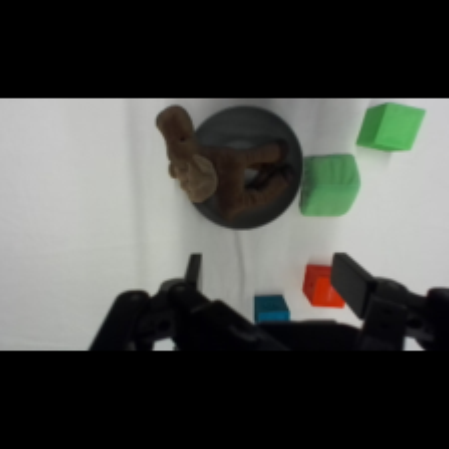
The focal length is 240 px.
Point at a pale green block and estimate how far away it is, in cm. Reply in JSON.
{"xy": [329, 185], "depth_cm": 37.5}
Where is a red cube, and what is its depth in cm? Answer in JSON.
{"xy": [321, 285], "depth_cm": 40.9}
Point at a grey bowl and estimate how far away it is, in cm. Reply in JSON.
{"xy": [247, 125], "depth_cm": 36.5}
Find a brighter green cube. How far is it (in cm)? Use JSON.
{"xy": [391, 127], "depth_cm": 34.6}
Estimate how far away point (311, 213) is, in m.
0.407
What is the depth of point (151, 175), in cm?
41.1
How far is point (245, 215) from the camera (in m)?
0.381
